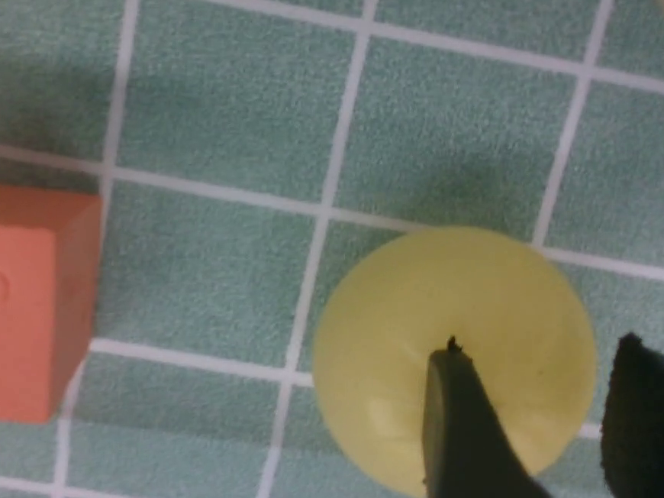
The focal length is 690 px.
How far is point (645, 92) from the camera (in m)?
0.143
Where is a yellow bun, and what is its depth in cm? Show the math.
Position in the image: (456, 281)
Edges: (315, 384), (591, 329)
Apparent size = √((591 − 315)² + (384 − 329)²) = 281 px
Real size ≈ 5.1 cm
Depth = focal length × real size / apparent size = 690 × 5.1 / 281 = 12.5 cm
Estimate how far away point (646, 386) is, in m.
0.106
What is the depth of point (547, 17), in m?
0.139
